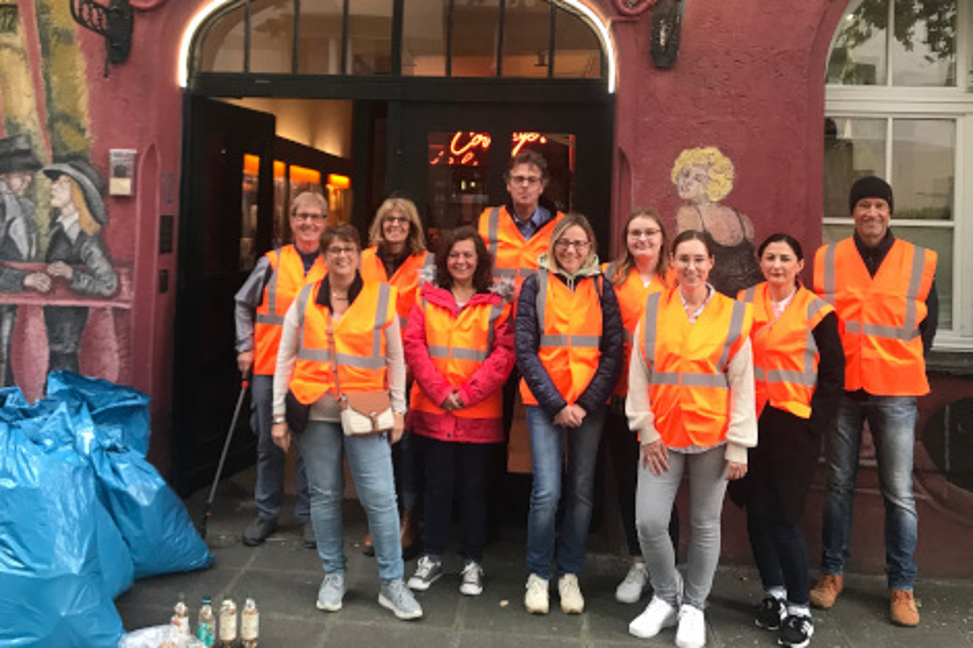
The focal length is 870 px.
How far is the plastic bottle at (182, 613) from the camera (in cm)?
363.5
